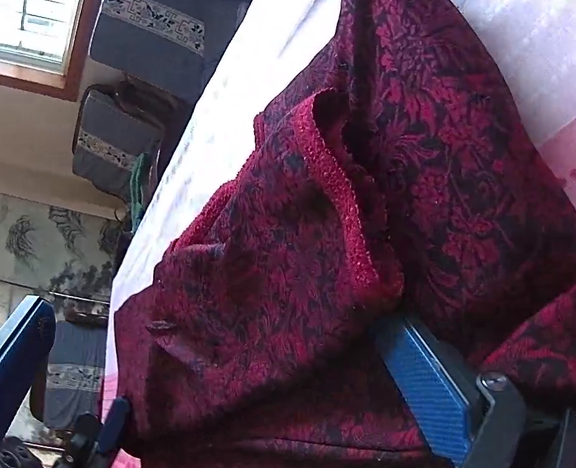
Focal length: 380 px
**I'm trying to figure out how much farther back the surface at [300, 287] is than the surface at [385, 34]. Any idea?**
Roughly 1.1 inches.

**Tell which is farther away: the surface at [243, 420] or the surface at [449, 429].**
The surface at [243, 420].

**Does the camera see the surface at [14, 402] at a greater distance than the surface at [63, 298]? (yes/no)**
No.

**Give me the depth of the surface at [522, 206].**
Roughly 3.3 inches.

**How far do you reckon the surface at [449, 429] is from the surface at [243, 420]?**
Roughly 5.5 inches.

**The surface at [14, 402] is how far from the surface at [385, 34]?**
Roughly 6.2 inches.

